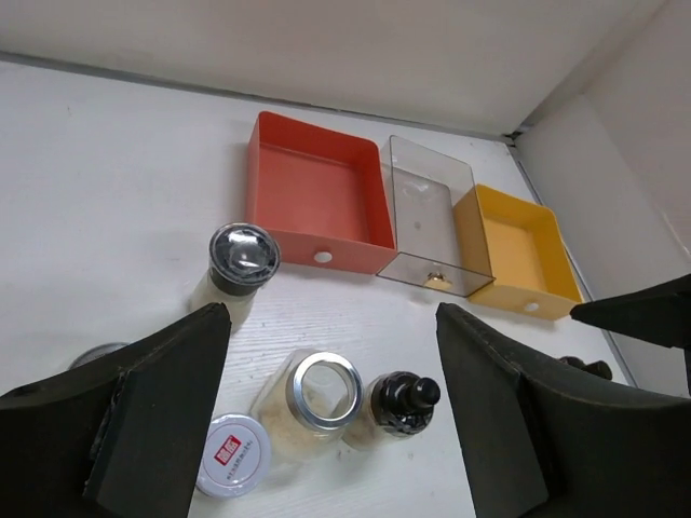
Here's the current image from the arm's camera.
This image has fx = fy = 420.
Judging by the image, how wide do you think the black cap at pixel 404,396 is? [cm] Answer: Around 5.7 cm.
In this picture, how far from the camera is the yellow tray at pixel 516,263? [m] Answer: Around 0.729 m.
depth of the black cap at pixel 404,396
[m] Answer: Around 0.375 m.
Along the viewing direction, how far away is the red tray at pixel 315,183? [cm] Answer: Around 61.2 cm.
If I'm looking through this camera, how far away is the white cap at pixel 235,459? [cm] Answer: Around 31.3 cm.
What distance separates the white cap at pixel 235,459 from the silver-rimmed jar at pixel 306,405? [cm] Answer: Around 6.7 cm.
